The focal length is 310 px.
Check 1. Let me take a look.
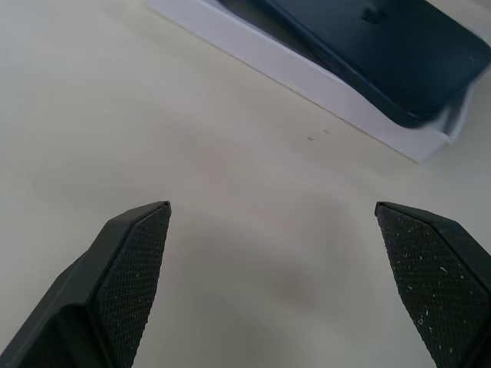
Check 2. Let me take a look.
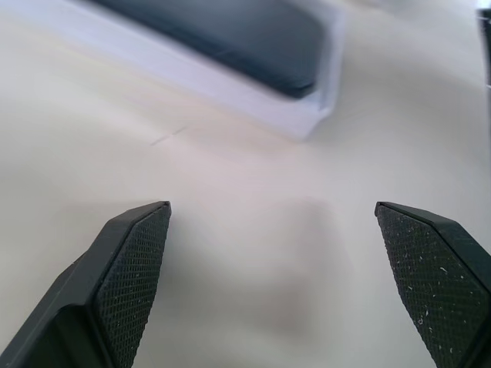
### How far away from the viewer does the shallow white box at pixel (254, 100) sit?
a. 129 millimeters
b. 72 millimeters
a.

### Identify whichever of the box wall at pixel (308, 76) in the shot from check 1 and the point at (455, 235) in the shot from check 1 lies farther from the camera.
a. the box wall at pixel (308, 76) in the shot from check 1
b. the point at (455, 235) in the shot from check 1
a.

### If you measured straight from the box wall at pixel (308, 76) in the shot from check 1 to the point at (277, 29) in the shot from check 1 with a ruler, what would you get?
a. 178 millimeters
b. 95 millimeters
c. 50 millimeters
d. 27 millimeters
d.

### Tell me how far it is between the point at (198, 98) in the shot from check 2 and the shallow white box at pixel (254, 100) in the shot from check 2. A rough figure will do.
24 millimeters.

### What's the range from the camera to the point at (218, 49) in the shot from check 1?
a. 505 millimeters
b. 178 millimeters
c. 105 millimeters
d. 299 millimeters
b.

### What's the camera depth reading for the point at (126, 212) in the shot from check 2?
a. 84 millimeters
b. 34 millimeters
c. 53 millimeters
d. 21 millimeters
a.

